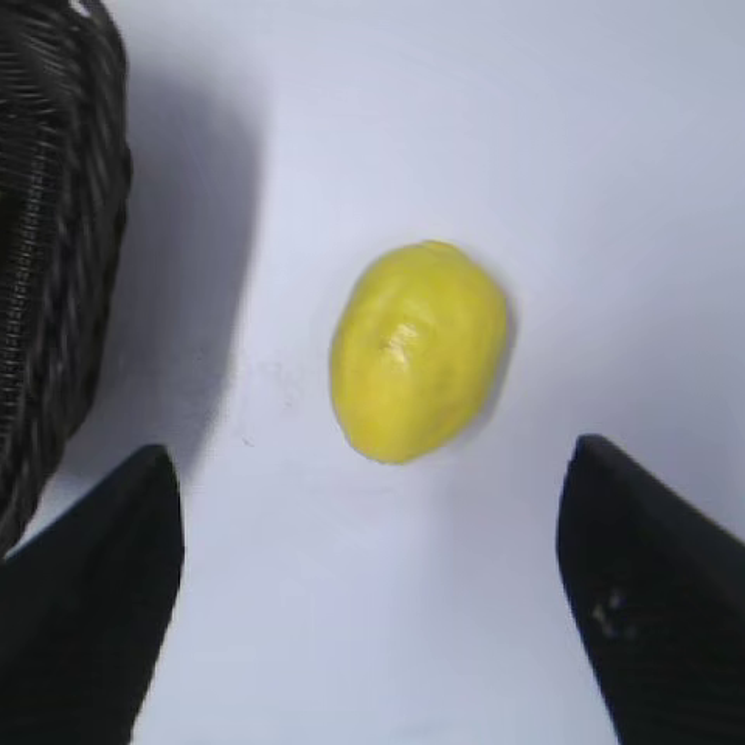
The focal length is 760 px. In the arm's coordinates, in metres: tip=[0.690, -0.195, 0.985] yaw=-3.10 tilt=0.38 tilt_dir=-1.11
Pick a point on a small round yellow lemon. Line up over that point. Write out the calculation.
Small round yellow lemon: at (418, 351)
Spot straight below the gripper: (435, 382)
Offset right in the picture ≈ -0.006 m
Offset up in the picture ≈ 0.011 m
Picture right, in the arm's axes = (cos(yaw), sin(yaw)) = (cos(-3.10), sin(-3.10)) = (-0.999, -0.042)
Picture up, in the arm's axes = (-sin(yaw), cos(yaw)) = (0.042, -0.999)
Move = offset right × picture right + offset up × picture up = -0.006 × (-0.999, -0.042) + 0.011 × (0.042, -0.999) = (0.006, -0.011) m
Target = tip + move = (0.690, -0.195) + (0.006, -0.011) = (0.696, -0.206) m
Distance to move = √(0.006² + (-0.011)²) = 0.013 m
Lined up before moving (within 0.02 m)? 0.013 < 0.02, so yes
